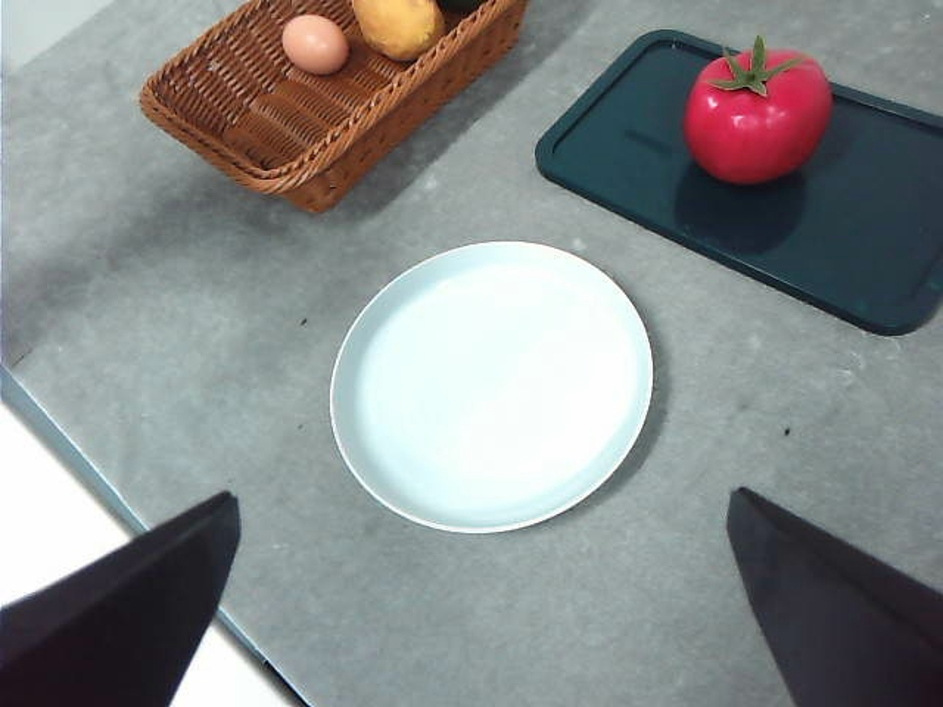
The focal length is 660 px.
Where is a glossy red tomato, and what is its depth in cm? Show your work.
Location: (755, 117)
Edges: (692, 90), (820, 139)
Size in pixels = sqrt((820 - 692)^2 + (139 - 90)^2) = 137 px
Real size: about 7.8 cm
Distance = focal length * real size / size in pixels = 660 * 7.8 / 137 = 37.6 cm
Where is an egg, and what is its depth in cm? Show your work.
Location: (317, 41)
Edges: (283, 44), (348, 44)
Size in pixels = 348 - 283 = 65 px
Real size: about 5.0 cm
Distance = focal length * real size / size in pixels = 660 * 5.0 / 65 = 50.8 cm
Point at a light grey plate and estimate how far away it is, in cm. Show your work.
Location: (494, 383)
Edges: (329, 388), (653, 388)
Size in pixels = 653 - 329 = 324 px
Real size: about 18.5 cm
Distance = focal length * real size / size in pixels = 660 * 18.5 / 324 = 37.7 cm
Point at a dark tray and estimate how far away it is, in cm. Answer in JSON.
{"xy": [870, 221], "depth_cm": 39.6}
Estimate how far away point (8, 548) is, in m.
0.401
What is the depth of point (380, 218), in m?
0.477
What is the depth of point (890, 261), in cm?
38.1
